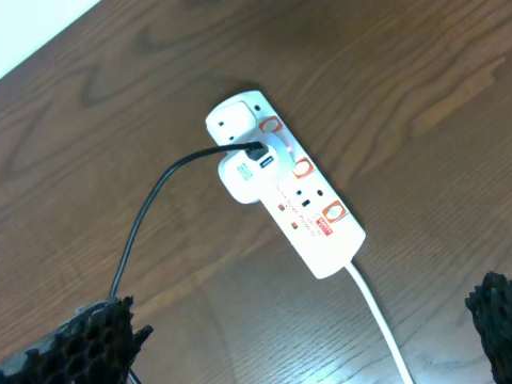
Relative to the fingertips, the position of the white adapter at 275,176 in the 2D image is higher.
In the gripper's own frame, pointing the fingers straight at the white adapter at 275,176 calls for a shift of 1.5 centimetres to the left and 5.2 centimetres down.
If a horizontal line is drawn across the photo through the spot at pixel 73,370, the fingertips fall above it.
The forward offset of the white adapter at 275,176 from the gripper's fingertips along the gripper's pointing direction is 22.9 centimetres.
